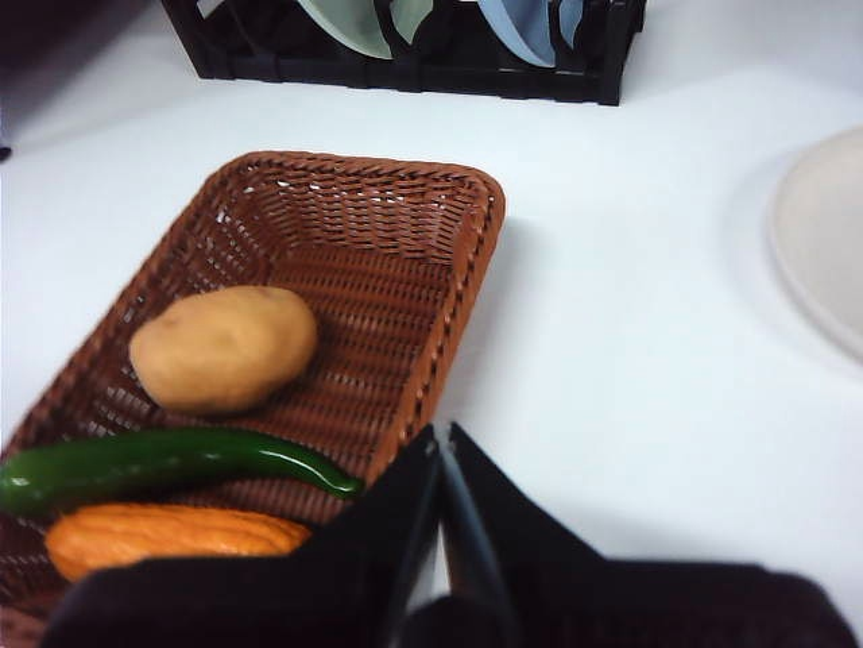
How wide is the tan potato, so I know how far to open the claw?

6.2 cm

How far does the dark green cucumber near (161, 462) sit from the tan potato near (224, 347)?

6.0 cm

Who's closer to the camera, the orange-yellow corn or the basket?

the orange-yellow corn

